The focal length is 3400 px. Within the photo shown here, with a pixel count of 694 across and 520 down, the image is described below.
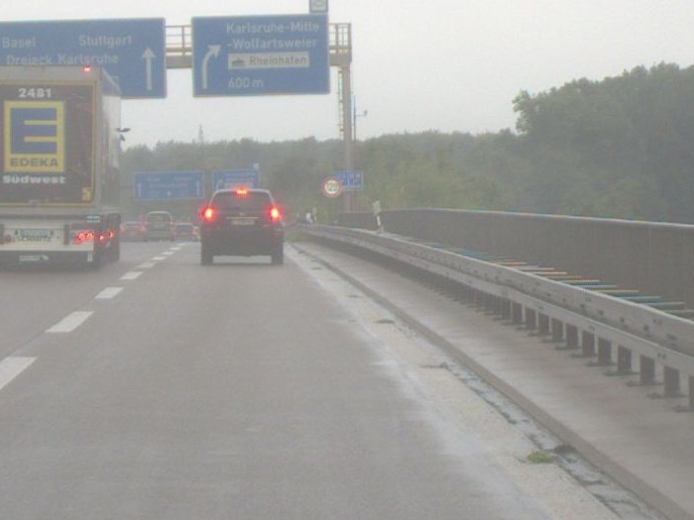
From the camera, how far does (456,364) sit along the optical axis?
1142 inches

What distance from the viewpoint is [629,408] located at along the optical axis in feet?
71.1

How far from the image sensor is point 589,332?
30224mm

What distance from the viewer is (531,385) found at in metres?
24.8

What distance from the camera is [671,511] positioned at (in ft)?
51.0

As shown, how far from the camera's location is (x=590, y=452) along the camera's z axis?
19583 mm

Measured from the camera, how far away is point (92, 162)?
64930mm

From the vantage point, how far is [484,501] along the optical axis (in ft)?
55.7

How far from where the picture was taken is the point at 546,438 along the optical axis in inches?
809
